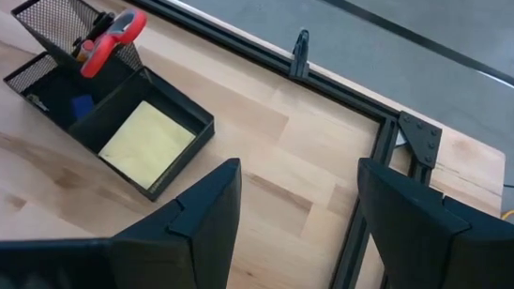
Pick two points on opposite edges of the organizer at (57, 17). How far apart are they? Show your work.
Actual size ≈ 12.5 cm
Edges: (64, 131), (134, 47)
Size in pixels = √((134 − 64)² + (131 − 47)²) = 109 px
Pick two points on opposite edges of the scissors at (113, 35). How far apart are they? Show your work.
Actual size ≈ 6.4 cm
Edges: (83, 63), (141, 11)
Size in pixels = √((141 − 83)² + (63 − 11)²) = 78 px
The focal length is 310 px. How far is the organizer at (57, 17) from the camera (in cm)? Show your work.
Depth = focal length × actual size ÷ size in pixels = 310 × 12.5 ÷ 109 = 35.6 cm
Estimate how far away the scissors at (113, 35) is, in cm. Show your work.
Depth = focal length × actual size ÷ size in pixels = 310 × 6.4 ÷ 78 = 25.4 cm
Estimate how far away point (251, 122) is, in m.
0.392
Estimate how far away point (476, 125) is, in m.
1.495
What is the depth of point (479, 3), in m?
1.878
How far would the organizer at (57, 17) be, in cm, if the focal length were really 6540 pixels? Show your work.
Depth = focal length × actual size ÷ size in pixels = 6540 × 12.5 ÷ 109 = 750.0 cm
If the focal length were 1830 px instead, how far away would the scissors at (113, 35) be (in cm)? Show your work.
Depth = focal length × actual size ÷ size in pixels = 1830 × 6.4 ÷ 78 = 150.2 cm
